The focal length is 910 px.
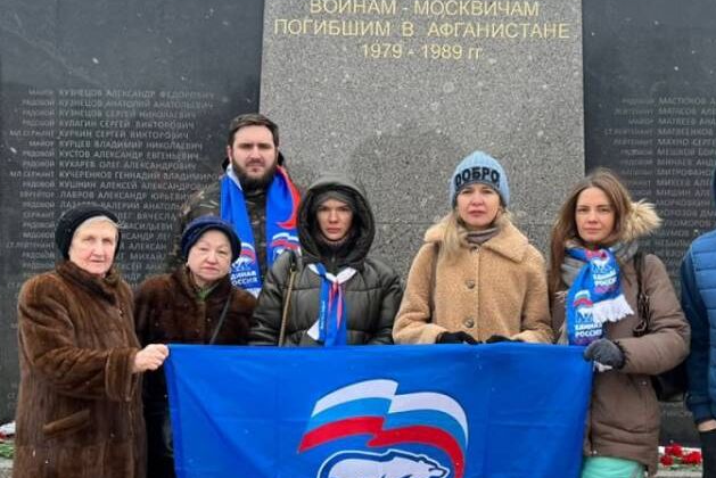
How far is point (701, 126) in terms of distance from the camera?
5805 millimetres

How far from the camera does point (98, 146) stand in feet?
19.9

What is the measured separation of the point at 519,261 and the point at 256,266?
1602 mm

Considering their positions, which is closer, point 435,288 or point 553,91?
point 435,288

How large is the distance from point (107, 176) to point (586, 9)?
3.30 meters

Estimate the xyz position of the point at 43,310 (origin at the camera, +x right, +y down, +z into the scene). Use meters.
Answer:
(-1.18, 0.27, 3.47)

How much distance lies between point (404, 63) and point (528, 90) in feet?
2.62

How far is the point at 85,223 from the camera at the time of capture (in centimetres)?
361

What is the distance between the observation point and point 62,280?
356 cm

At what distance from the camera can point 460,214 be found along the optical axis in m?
3.77

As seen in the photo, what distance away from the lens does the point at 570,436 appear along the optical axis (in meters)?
3.54

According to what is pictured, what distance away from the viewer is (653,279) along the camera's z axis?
3494 mm

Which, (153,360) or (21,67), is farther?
(21,67)

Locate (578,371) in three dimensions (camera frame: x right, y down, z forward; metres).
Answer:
(0.87, 0.52, 3.50)

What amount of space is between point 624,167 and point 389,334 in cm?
273

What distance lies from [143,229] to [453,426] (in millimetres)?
3101

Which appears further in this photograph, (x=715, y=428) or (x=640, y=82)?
(x=640, y=82)

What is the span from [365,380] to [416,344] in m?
0.25

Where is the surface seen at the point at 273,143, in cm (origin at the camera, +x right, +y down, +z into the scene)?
(-44, -50, 486)

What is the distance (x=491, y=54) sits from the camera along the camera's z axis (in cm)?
573

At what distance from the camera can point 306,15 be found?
5857mm
